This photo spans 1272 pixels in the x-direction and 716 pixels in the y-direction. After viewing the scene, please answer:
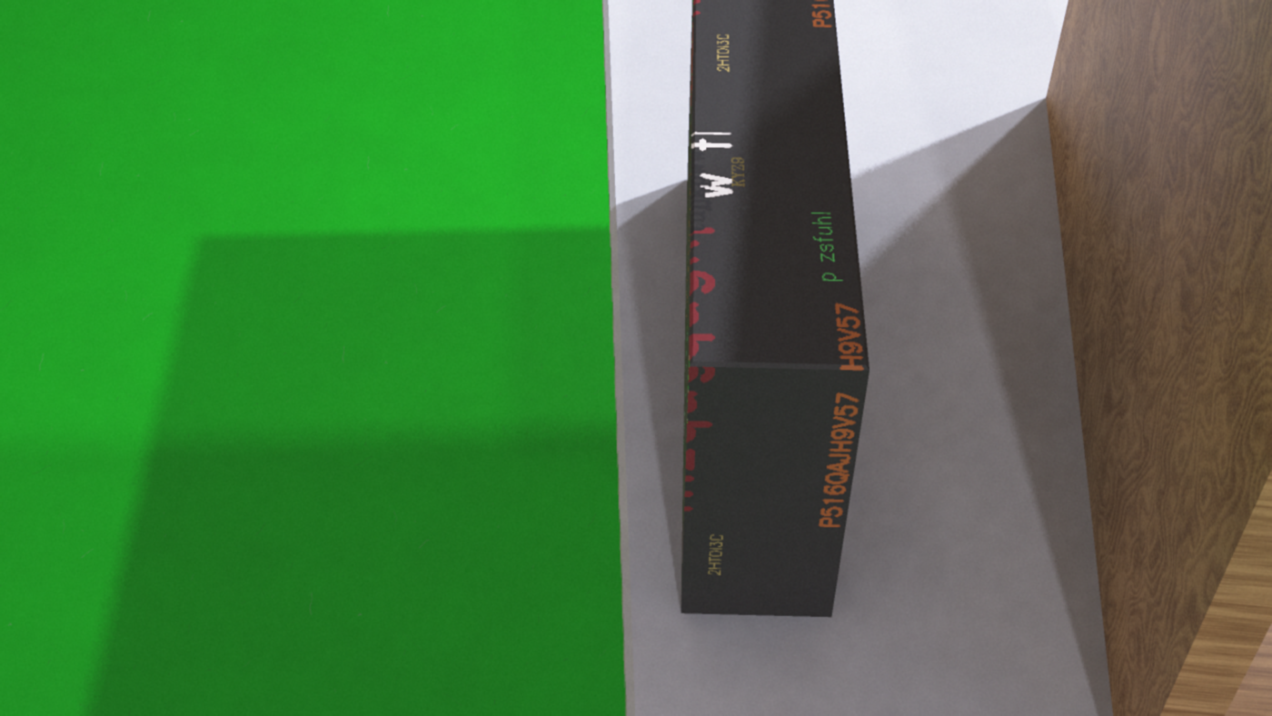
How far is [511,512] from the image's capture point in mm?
1222

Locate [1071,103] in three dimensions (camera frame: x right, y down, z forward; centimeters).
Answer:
(13.7, -8.0, 49.6)

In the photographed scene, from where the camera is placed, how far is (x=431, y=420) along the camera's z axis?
4.224 ft

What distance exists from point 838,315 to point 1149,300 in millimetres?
85

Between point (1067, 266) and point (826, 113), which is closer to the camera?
point (826, 113)

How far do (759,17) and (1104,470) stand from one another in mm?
149

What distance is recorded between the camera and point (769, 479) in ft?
1.177

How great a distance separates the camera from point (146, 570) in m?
1.185

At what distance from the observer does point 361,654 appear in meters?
1.133

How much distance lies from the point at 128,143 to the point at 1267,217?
1.397 m

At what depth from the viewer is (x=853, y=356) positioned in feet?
1.093

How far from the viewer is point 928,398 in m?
0.449

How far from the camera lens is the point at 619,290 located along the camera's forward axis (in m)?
0.480

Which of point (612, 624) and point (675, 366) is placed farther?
point (612, 624)

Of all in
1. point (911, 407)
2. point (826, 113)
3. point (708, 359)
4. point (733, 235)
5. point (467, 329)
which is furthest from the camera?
point (467, 329)

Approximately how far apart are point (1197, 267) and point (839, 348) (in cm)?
7.8

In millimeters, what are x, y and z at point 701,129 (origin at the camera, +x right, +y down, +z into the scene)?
(16, -56, 386)
